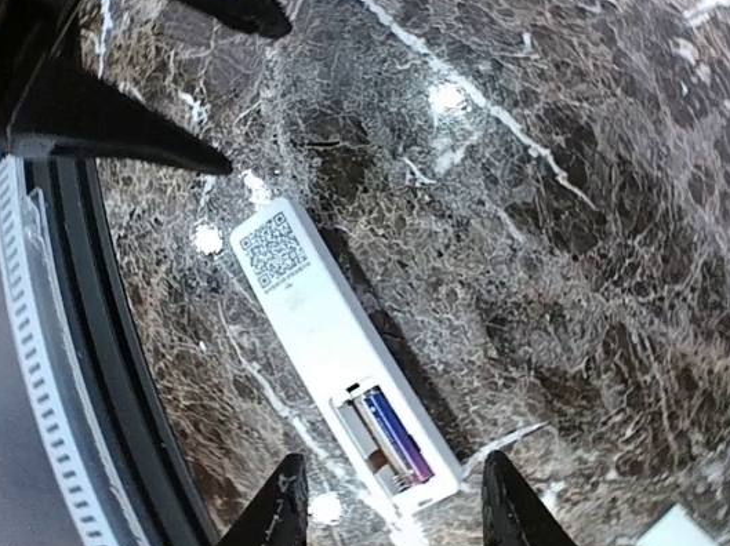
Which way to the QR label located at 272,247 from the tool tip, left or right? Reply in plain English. The side of the gripper that the QR label located at 272,247 is on is the left.
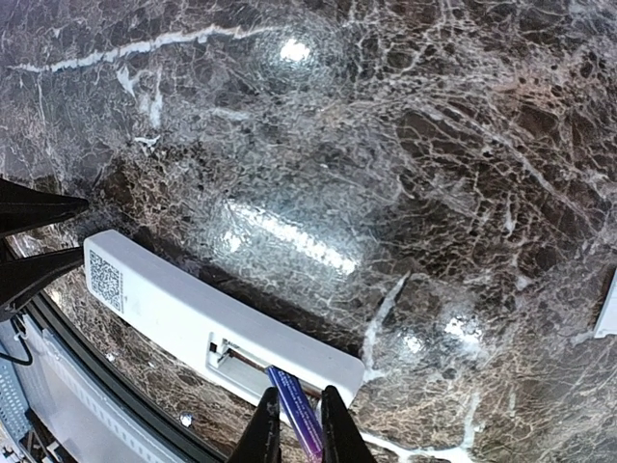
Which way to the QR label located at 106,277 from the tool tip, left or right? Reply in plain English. The side of the gripper that the QR label located at 106,277 is on is the left.
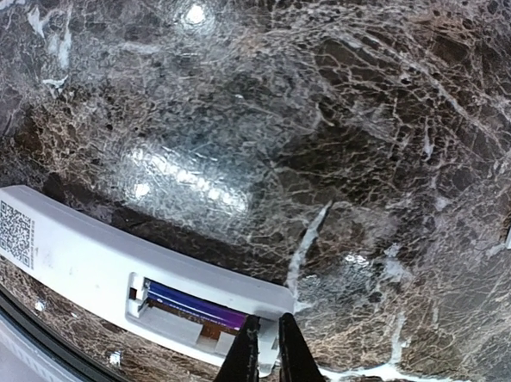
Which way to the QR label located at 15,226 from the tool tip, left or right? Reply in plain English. The side of the gripper that the QR label located at 15,226 is on is the left.
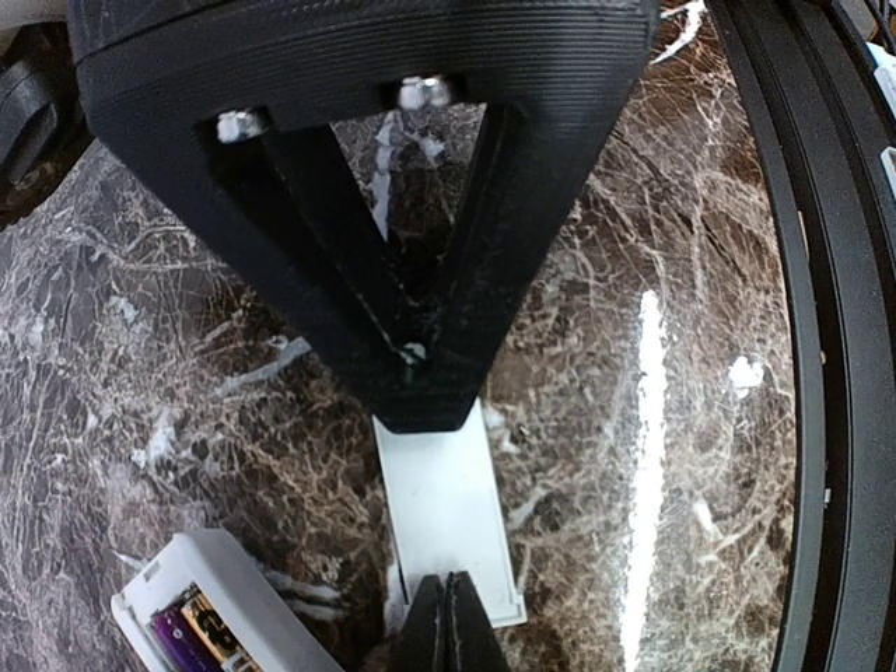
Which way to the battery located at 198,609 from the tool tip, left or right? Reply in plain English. The side of the gripper that the battery located at 198,609 is on is the left.
